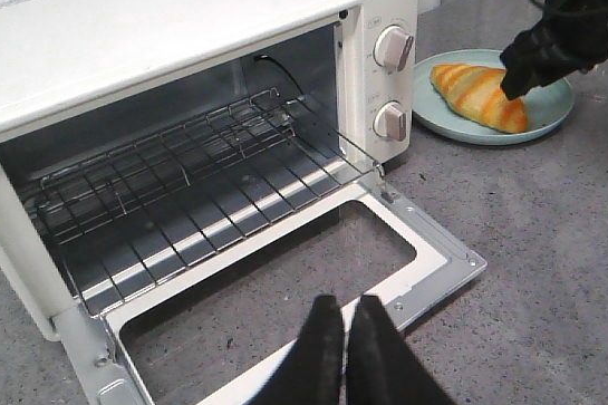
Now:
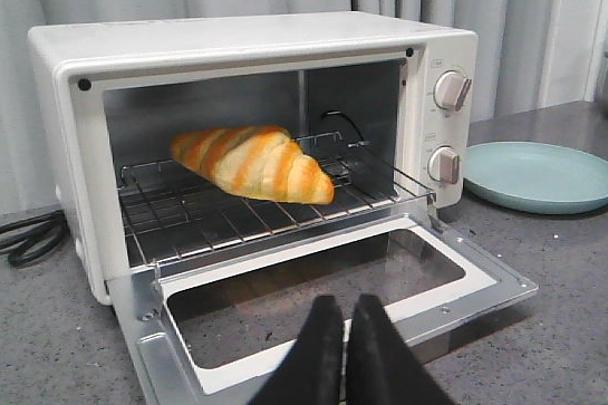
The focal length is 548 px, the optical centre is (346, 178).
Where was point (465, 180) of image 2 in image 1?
[414, 115]
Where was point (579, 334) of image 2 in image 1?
[525, 298]
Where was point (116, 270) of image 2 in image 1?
[57, 304]
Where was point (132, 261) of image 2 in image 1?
[72, 292]
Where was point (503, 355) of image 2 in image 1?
[455, 334]
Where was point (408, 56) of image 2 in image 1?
[343, 18]
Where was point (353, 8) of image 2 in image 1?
out of view
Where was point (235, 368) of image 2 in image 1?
out of view
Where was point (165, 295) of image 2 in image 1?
[116, 328]
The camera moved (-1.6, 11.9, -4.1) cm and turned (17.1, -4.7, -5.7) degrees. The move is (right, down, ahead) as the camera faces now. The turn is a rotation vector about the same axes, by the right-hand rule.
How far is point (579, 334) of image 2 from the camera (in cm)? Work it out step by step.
Same point in image 1: (525, 298)
Lens distortion: small
Corrected for the turn = (525, 298) rotated by (-17.1, 4.7, 5.7) degrees = (580, 519)
Disparity in y = 519 - 334 = 185 px
Pixels from centre = 519 - 178 = 341 px
Depth = (focal length * move down - pixels from centre * move ahead) / disparity = (548 * 11.9 - 341 * (-4.1)) / 185 = (6521.2 - (-1398.1)) / 185 = 7919.3 / 185 = 42.8 cm
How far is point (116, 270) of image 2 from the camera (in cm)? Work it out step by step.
Same point in image 1: (57, 304)
Lens distortion: small
Corrected for the turn = (57, 304) rotated by (-17.1, 4.7, 5.7) degrees = (64, 454)
Disparity in y = 454 - 270 = 184 px
Pixels from centre = 454 - 178 = 276 px
Depth = (focal length * move down - pixels from centre * move ahead) / disparity = (548 * 11.9 - 276 * (-4.1)) / 184 = (6521.2 - (-1131.6)) / 184 = 7652.8 / 184 = 41.6 cm
